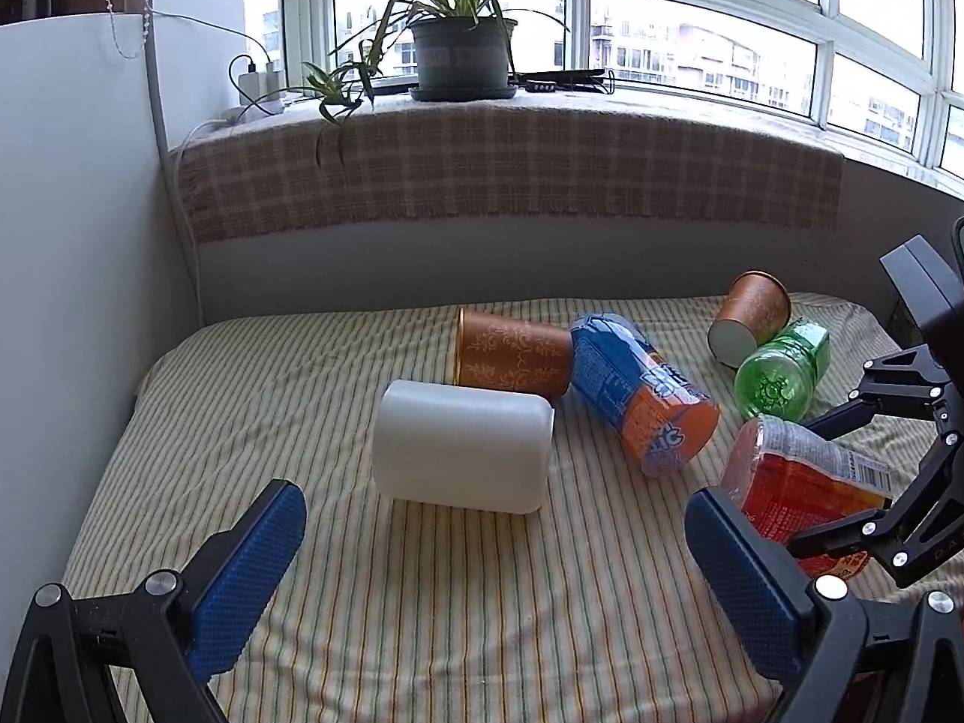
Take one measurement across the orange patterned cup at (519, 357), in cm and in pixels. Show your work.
Real span ≈ 8.6 cm
Edge pixels: (456, 345), (571, 367)
Span in pixels = √((571 - 456)² + (367 - 345)²) = 117 px
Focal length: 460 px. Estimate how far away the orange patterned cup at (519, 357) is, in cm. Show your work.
Depth = focal length · real span / span in pixels = 460 · 8.6 / 117 = 33.8 cm
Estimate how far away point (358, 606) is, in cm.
22.0
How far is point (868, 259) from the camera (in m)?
0.60
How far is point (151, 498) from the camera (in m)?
0.27
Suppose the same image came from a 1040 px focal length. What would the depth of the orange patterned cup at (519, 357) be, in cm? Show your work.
Depth = focal length · real span / span in pixels = 1040 · 8.6 / 117 = 76.4 cm
